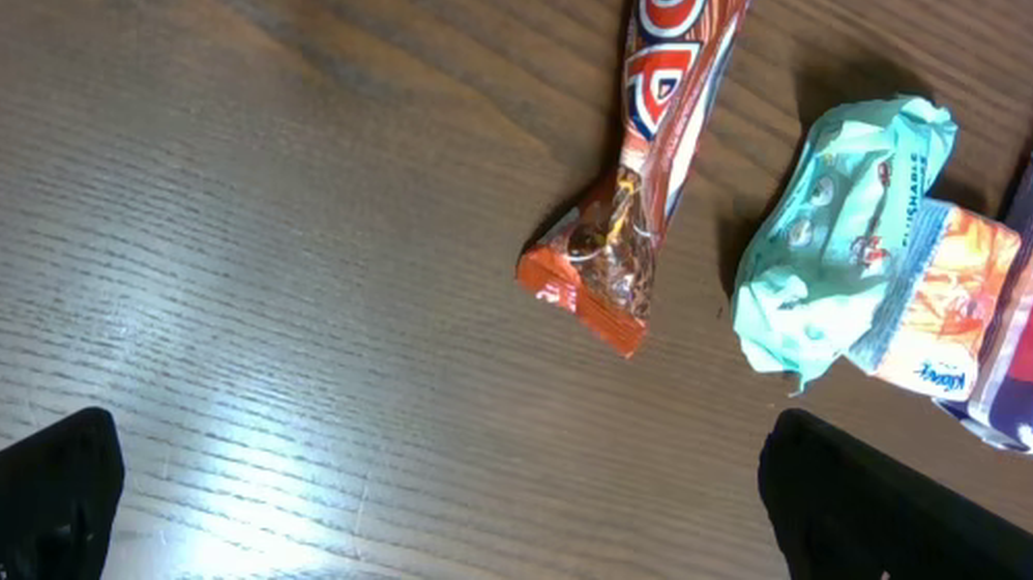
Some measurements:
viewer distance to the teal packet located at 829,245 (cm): 24.2
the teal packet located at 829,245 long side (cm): 11.2
